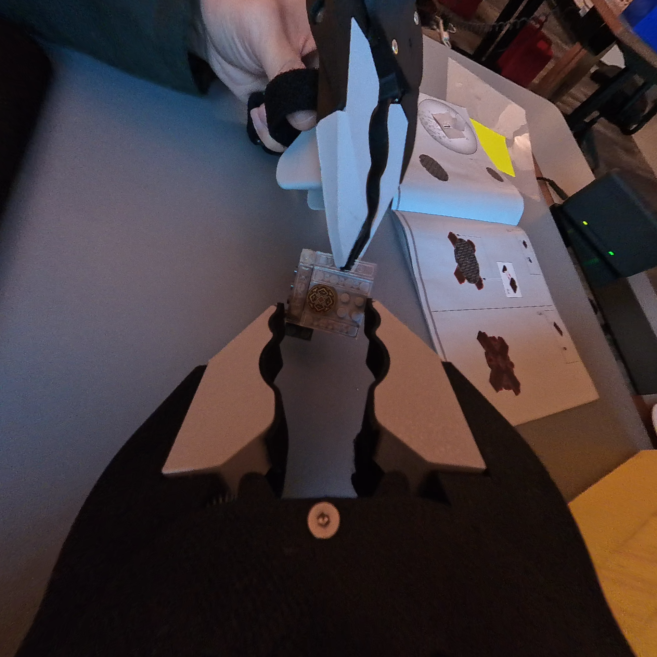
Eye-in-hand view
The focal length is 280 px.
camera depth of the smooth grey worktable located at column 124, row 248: 6in
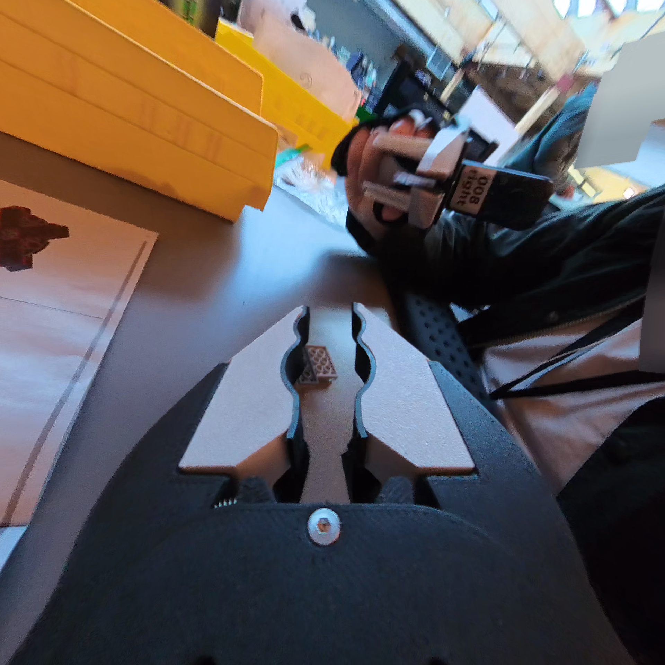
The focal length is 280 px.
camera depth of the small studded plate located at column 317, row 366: 9in
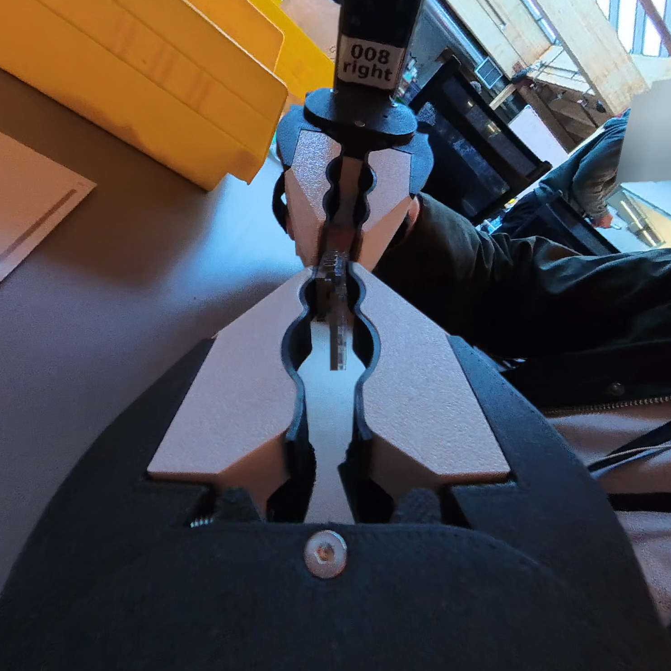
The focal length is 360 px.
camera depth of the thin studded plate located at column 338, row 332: 5in
